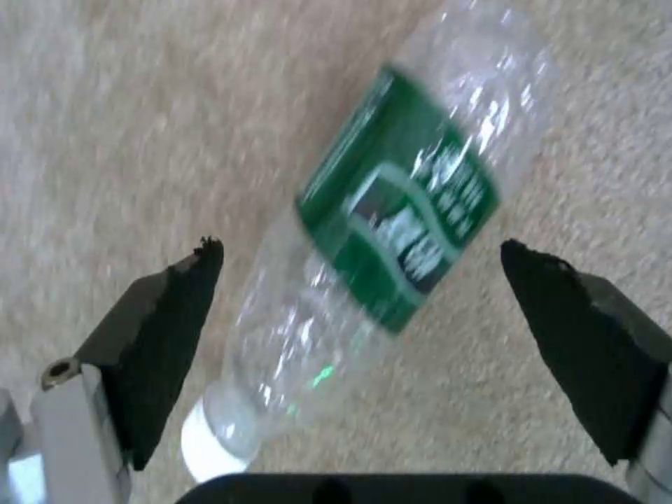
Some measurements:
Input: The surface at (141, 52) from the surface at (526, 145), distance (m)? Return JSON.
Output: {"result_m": 0.188}
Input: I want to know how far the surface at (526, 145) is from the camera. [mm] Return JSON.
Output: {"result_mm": 168}
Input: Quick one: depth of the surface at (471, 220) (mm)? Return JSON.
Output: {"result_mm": 114}
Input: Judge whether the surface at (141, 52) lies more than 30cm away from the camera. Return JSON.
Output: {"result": false}
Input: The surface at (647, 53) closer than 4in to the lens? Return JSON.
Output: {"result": false}
